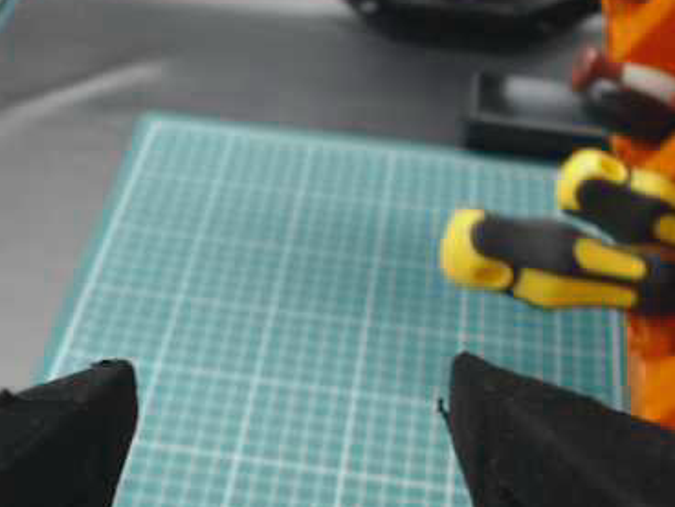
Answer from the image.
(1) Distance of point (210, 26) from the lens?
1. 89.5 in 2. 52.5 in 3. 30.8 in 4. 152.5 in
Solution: 3
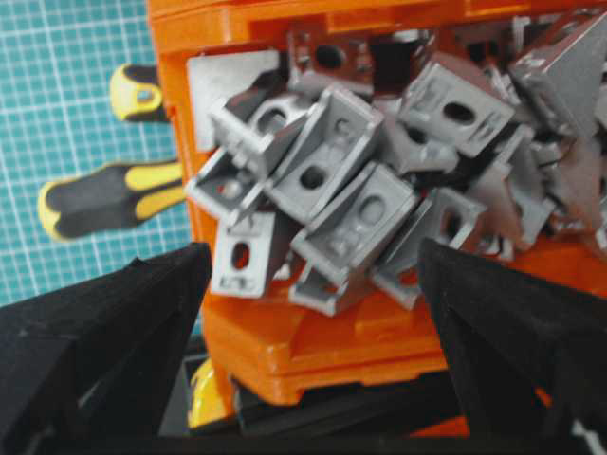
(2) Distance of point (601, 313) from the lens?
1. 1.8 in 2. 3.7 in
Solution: 2
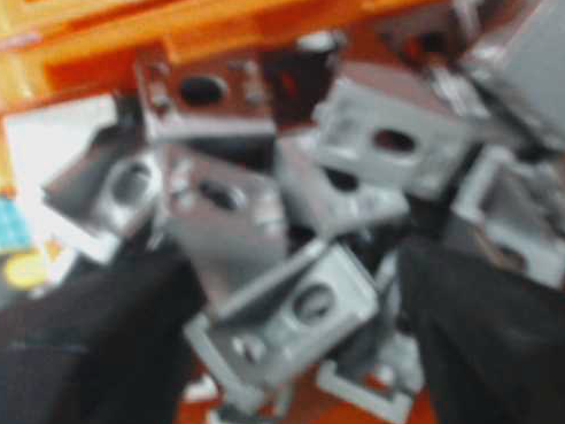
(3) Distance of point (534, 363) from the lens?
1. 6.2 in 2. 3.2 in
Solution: 2
